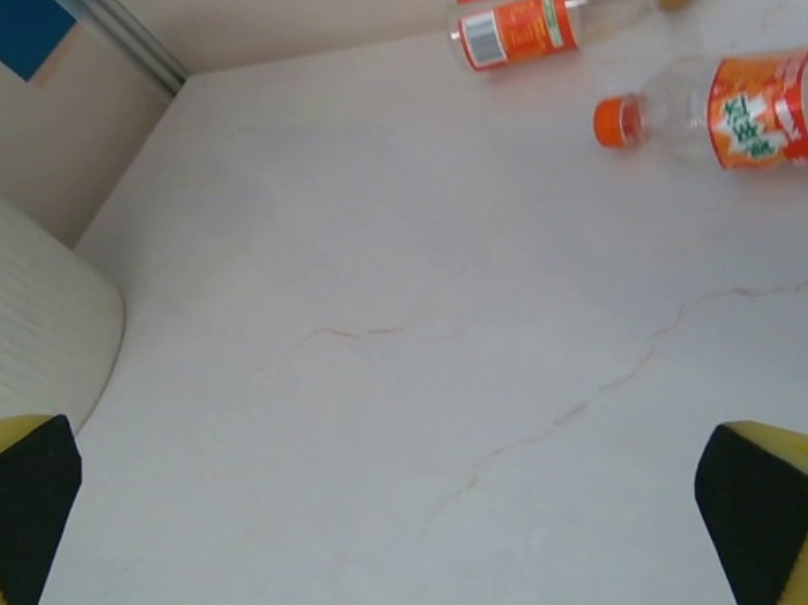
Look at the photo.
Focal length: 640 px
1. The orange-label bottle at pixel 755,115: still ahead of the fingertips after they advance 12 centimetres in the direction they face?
yes
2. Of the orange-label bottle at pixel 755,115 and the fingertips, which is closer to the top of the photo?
the orange-label bottle at pixel 755,115
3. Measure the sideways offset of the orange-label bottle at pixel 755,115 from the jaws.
17.4 centimetres right
